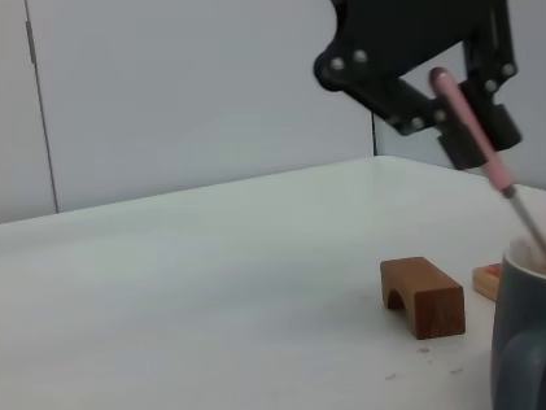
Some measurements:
**Given the pink spoon at 479,139 and the white table at 140,332, return the one farther from the camera.
A) the white table
B) the pink spoon**
A

**whats closer to the camera the spot at 237,92 or the orange-brown block at 422,296
A) the spot at 237,92
B) the orange-brown block at 422,296**
B

**Let me know how far beyond the spot at 218,291 the spot at 231,238 sits along the viewing direction.
A) 13.2 cm
B) 9.0 cm**
A

**Check: the spot at 71,38 nearer than 40 cm to camera?
A) No
B) Yes**
A

**Can you see whether the spot at 134,289 or the spot at 472,110 is farther from the camera?
A) the spot at 472,110
B) the spot at 134,289**
B

